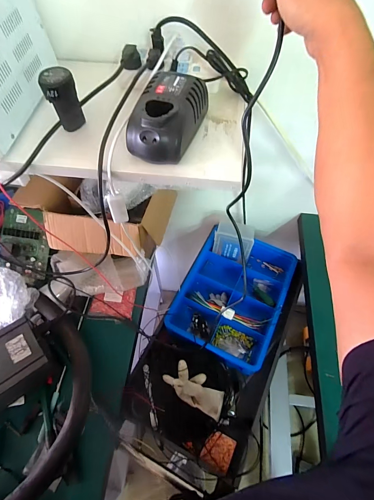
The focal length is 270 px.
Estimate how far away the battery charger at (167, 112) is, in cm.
40.2
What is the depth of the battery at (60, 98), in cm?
42.2
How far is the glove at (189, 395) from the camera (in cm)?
71.8
